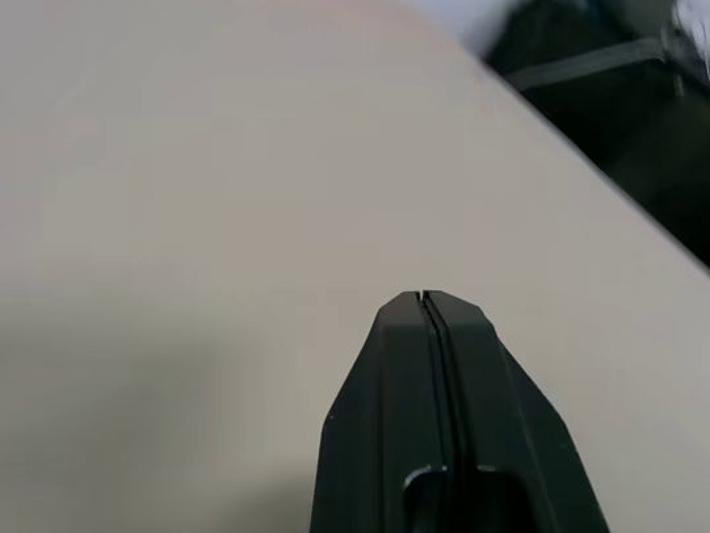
| farther object (the surface at (423, 382) | the surface at (529, 1)) | the surface at (529, 1) |
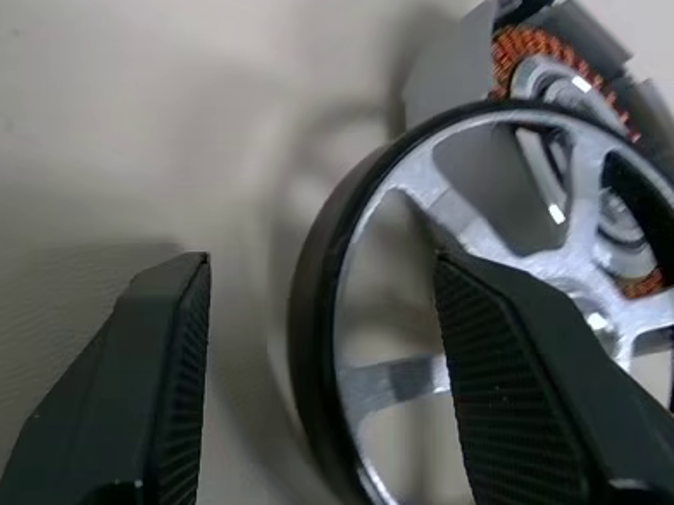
| farther object (the surface at (636, 340) | the surface at (509, 286)) | the surface at (636, 340) |
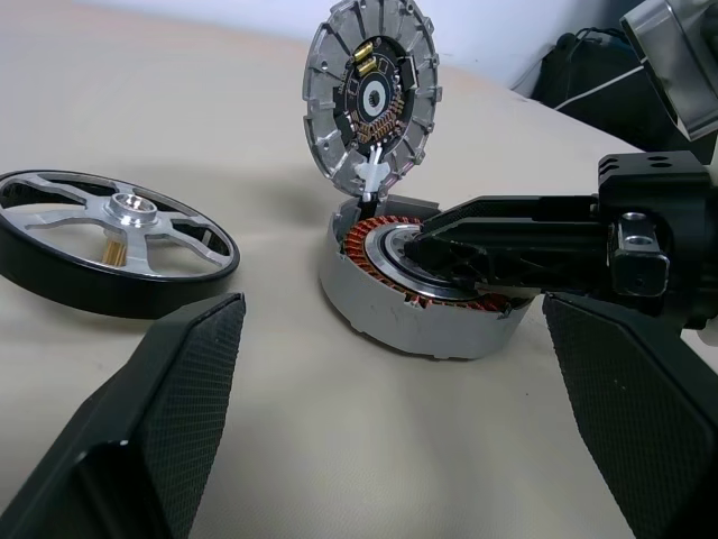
| farther object (the surface at (705, 268) | the surface at (182, 241)) | the surface at (182, 241) |
